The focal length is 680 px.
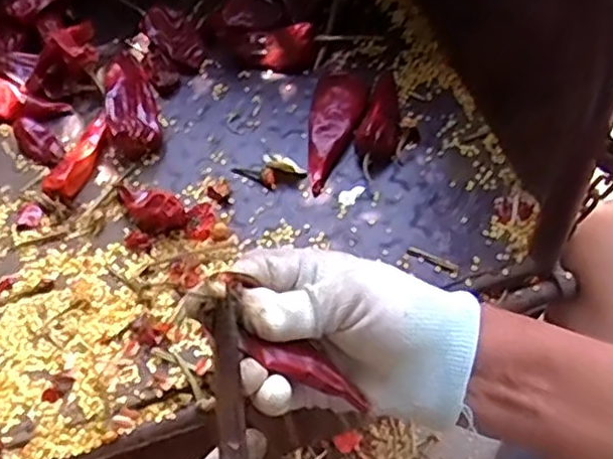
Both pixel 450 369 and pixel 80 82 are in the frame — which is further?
pixel 80 82

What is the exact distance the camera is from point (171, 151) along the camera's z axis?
0.486 metres

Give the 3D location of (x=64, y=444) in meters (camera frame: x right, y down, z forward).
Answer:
(-0.136, 0.121, 0.386)

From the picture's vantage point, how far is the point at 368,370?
330 millimetres

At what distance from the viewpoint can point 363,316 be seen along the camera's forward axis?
0.314 m

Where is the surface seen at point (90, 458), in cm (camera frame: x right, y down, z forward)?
(-12.1, 12.8, 38.5)

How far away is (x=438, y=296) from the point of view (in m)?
0.334

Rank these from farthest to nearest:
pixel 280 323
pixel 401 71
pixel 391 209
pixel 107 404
pixel 401 71
pixel 391 209
pixel 107 404
pixel 280 323

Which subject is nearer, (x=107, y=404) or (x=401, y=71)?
(x=107, y=404)

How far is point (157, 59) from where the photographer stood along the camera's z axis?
513 mm

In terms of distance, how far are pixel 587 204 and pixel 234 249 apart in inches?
8.33

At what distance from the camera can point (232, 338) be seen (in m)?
0.297

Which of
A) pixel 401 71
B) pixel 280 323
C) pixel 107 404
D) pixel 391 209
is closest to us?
pixel 280 323

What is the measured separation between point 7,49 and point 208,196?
216 mm

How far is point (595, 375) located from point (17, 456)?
1.018 feet

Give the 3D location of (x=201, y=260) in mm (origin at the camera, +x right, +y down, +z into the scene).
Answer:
(-66, 19, 433)

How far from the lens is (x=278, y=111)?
1.612 feet

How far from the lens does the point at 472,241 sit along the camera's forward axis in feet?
1.377

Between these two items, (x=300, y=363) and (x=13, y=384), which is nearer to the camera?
(x=300, y=363)

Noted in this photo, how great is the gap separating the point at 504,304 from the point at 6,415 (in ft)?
0.974

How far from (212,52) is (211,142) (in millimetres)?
79

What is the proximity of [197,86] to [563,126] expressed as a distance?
10.48 inches

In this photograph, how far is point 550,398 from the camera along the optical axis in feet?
1.068
